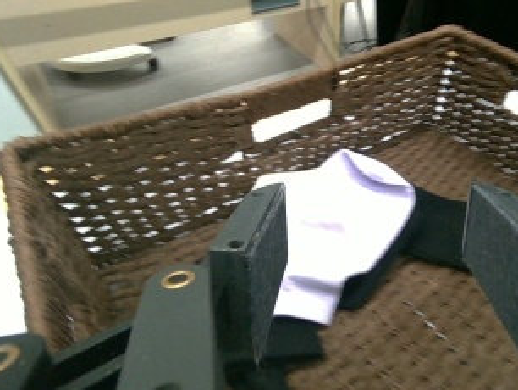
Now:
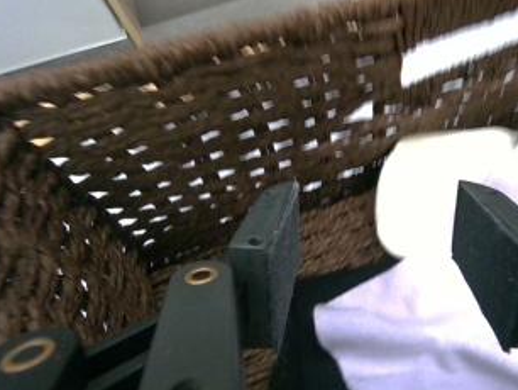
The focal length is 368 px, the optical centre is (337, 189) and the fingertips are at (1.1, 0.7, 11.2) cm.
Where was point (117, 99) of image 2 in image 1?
[92, 146]
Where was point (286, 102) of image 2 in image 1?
[187, 150]
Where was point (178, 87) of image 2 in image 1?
[125, 140]
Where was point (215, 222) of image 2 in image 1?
[143, 234]
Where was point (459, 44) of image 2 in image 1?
[286, 119]
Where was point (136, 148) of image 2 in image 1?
[97, 175]
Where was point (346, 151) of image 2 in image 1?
[227, 181]
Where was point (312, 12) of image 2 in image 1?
[197, 103]
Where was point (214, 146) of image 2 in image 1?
[144, 176]
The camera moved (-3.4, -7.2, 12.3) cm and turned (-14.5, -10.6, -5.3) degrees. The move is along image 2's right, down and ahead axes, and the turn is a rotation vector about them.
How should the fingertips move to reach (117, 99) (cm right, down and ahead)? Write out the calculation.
In image 1: (92, 146)
Lens distortion: small
With the camera's turn undone = (92, 146) rotated by (14.5, 10.6, 5.3) degrees = (177, 37)
Parallax in y = 37 − 99 = -62 px
Pixels from centre = 37 − 189 = -152 px
Depth = (focal length × move down − pixels from centre × move ahead) ÷ parallax = (368 × (-7.2) − (-152) × 12.3) ÷ (-62) = (-2649.6 − (-1869.6)) ÷ (-62) = -780 ÷ (-62) = 12.6 cm
Right of the camera = (x − centre x) × depth ÷ focal length = (117 − 337) × 12.6 ÷ 368 = -7.5 cm
Down from the camera = (y − centre y) × depth ÷ focal length = (99 − 189) × 12.6 ÷ 368 = -3.1 cm
Offset = (right, down, depth) − fingertips = (-7.5, -3.1, 12.6) − (1.1, 0.7, 11.2) = (-8.6, -3.8, 1.4) cm
Between the fingers? no
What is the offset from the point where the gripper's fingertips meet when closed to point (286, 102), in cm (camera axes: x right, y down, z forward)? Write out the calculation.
In image 1: (187, 150)
Lens distortion: small
With the camera's turn undone = (187, 150) rotated by (14.5, 10.6, 5.3) degrees = (263, 45)
Parallax in y = 45 − 102 = -57 px
Pixels from centre = 45 − 189 = -144 px
Depth = (focal length × move down − pixels from centre × move ahead) ÷ parallax = (368 × (-7.2) − (-144) × 12.3) ÷ (-57) = (-2649.6 − (-1771.2)) ÷ (-57) = -878.4 ÷ (-57) = 15.4 cm
Right of the camera = (x − centre x) × depth ÷ focal length = (286 − 337) × 15.4 ÷ 368 = -2.1 cm
Down from the camera = (y − centre y) × depth ÷ focal length = (102 − 189) × 15.4 ÷ 368 = -3.6 cm
Offset = (right, down, depth) − fingertips = (-2.1, -3.6, 15.4) − (1.1, 0.7, 11.2) = (-3.2, -4.3, 4.2) cm
Between the fingers? no
